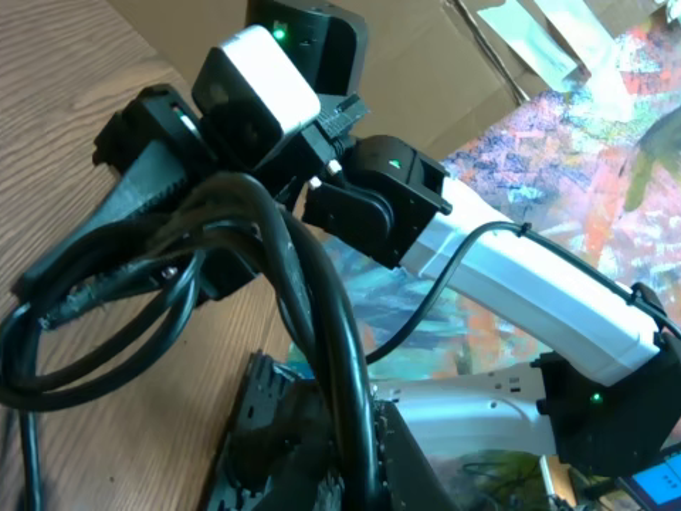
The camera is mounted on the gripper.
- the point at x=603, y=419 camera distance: 326 mm
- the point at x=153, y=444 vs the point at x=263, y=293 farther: the point at x=263, y=293
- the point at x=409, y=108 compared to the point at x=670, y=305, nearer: the point at x=409, y=108
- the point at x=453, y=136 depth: 805 mm
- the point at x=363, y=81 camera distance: 768 mm
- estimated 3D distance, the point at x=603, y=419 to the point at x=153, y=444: 413 mm
